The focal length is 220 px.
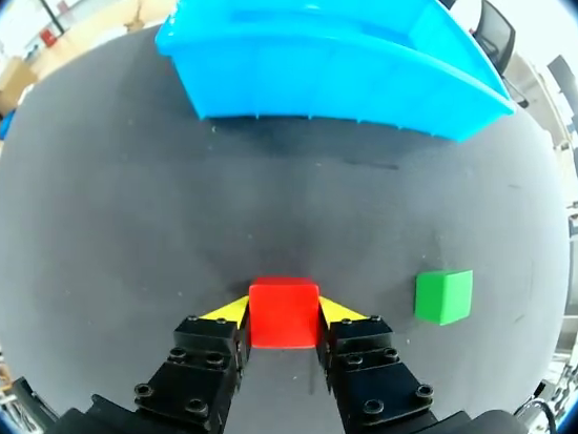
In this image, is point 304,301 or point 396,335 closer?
point 304,301

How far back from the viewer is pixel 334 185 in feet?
0.427

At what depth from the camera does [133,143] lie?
121 mm

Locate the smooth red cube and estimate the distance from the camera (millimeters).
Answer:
(284, 314), 92 millimeters

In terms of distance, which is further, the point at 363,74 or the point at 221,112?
the point at 221,112

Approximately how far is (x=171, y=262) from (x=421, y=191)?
0.170 meters

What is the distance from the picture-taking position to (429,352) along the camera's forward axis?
11.9 cm

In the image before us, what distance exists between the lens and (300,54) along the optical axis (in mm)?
80

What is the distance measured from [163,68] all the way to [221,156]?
11.1cm

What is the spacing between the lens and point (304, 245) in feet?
0.401

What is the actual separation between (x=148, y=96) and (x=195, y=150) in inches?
2.93

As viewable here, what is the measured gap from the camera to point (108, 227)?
111 mm

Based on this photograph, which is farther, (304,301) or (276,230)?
(276,230)

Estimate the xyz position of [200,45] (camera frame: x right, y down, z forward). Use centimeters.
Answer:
(-3.7, -7.3, 6.8)

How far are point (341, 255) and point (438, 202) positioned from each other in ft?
0.294

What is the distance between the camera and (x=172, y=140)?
12.5 centimetres

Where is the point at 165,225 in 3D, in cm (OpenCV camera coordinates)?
(-7.2, 0.5, 11.6)

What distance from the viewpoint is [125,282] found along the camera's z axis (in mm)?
106
